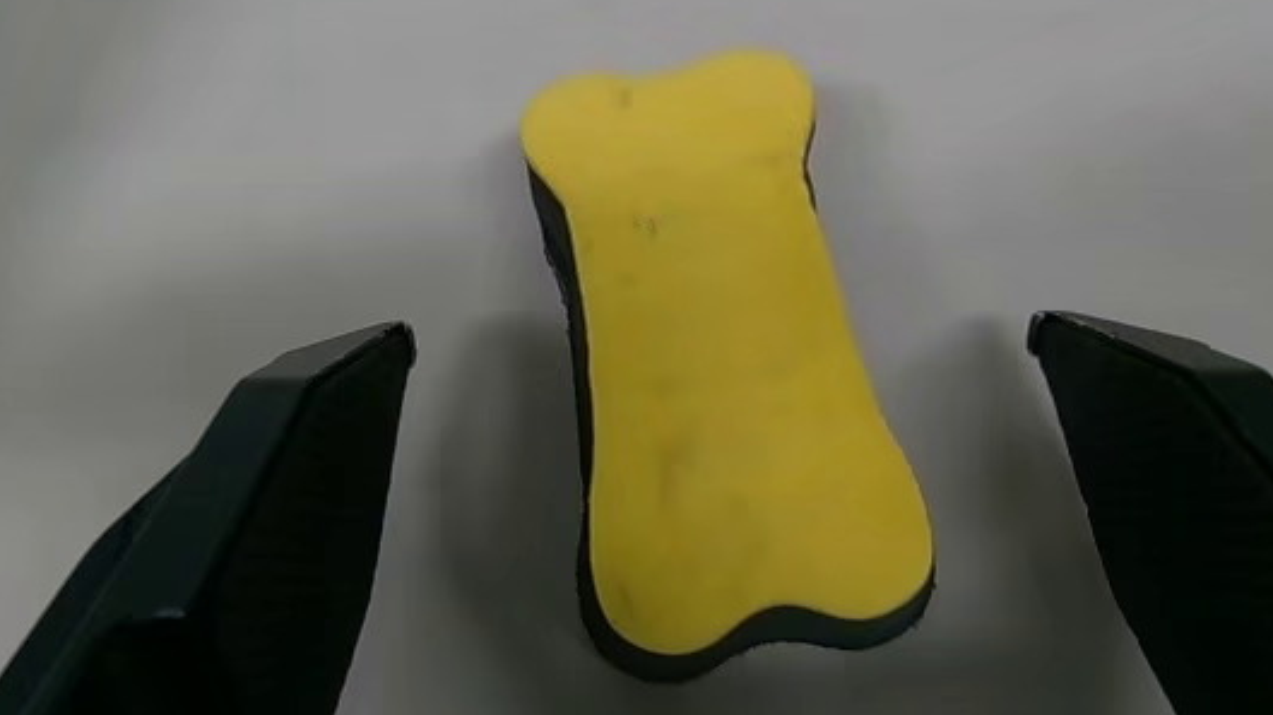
Hey, how wide's the eraser at pixel (x=720, y=359)? Tell me briefly.
Answer: Probably around 29 millimeters.
